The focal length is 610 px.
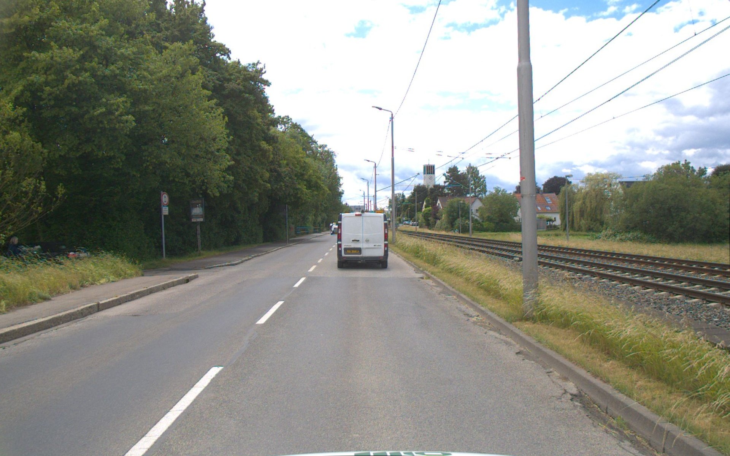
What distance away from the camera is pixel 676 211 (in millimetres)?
68635

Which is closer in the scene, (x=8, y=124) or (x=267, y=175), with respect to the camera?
(x=8, y=124)

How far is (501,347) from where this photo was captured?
25.9 ft

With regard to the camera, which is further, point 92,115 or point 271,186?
point 271,186

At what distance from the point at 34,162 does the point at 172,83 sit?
6284 mm

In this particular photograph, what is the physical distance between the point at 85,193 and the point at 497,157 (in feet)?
85.7

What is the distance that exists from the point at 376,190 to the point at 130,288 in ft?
194

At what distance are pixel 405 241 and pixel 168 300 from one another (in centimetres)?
2004

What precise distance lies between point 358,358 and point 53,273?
437 inches

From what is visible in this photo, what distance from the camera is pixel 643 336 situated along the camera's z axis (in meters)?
5.93

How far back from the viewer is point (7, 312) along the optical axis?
11665mm

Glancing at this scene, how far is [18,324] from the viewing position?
983cm

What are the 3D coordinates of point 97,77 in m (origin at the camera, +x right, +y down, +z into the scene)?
(-10.67, -5.46, 23.96)

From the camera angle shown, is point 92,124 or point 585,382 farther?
point 92,124

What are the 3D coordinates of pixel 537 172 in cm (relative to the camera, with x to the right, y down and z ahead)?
(254, -75, 936)

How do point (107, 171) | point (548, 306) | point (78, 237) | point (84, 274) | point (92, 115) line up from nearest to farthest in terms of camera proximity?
1. point (548, 306)
2. point (84, 274)
3. point (92, 115)
4. point (107, 171)
5. point (78, 237)

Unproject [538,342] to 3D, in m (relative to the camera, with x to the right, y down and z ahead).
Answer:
(2.14, 1.44, 7.85)

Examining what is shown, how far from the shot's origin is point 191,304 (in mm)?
13209

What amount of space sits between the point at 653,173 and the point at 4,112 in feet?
217

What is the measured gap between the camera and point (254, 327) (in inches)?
368

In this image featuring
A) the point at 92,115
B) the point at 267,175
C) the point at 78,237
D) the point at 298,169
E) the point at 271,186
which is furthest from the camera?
the point at 298,169

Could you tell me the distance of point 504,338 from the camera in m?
8.66

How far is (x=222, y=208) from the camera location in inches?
1496
